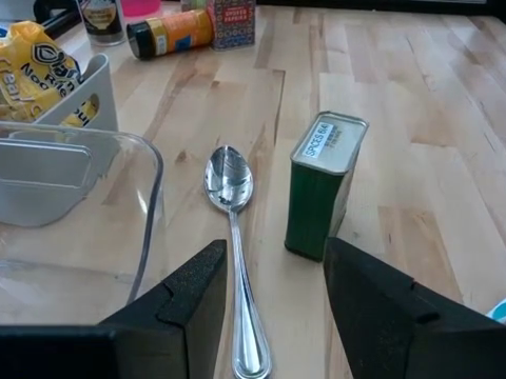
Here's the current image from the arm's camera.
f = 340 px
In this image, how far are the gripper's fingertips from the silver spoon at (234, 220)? Something like 14.8 cm.
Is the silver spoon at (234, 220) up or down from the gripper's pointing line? It's down.
